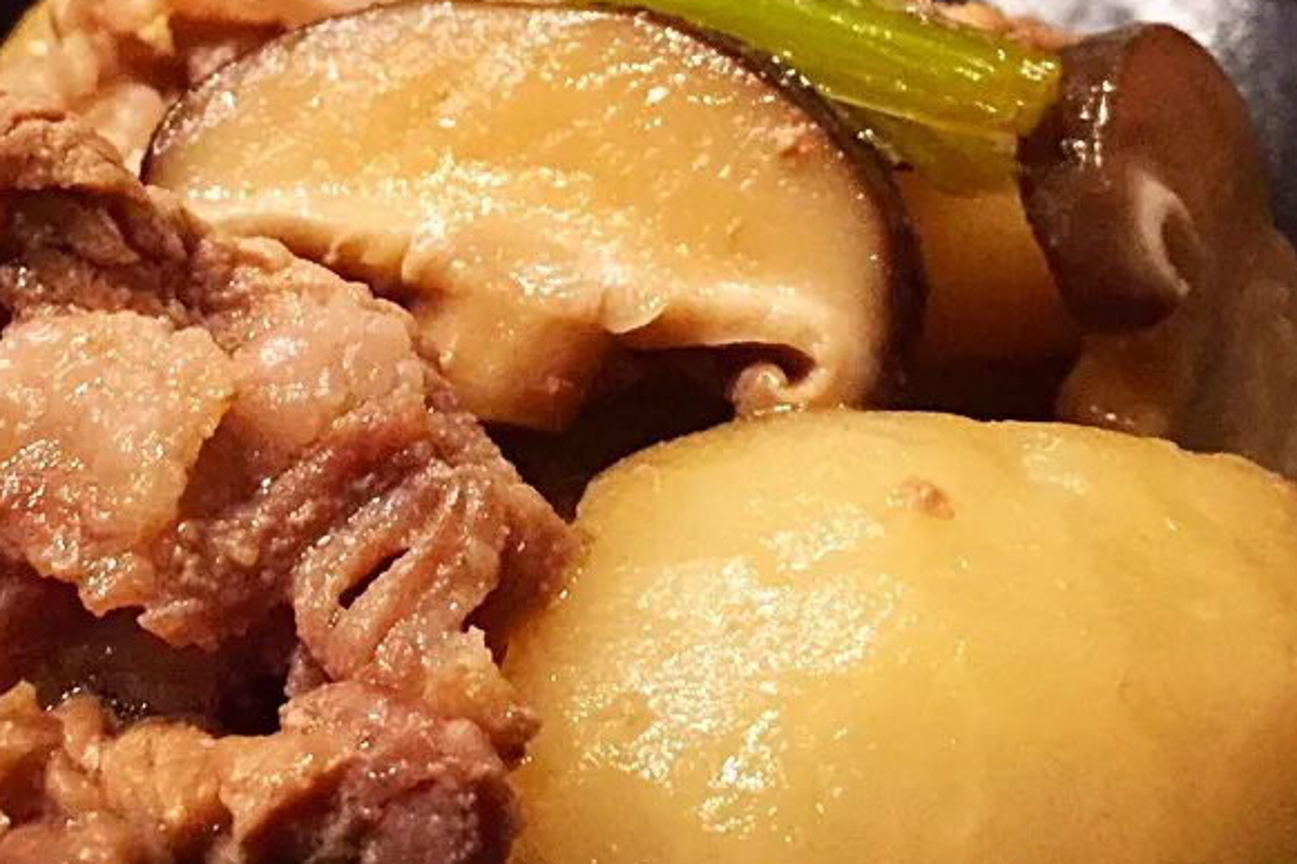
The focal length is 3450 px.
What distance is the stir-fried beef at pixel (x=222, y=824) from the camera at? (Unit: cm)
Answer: Maybe 18.5 cm.
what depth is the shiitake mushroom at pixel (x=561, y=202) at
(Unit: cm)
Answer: It's 21.5 cm away.
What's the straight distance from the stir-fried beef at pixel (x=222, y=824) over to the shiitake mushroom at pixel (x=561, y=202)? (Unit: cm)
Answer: Approximately 4.8 cm.
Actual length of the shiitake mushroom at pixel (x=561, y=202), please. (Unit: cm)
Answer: About 4.7 cm, I think.
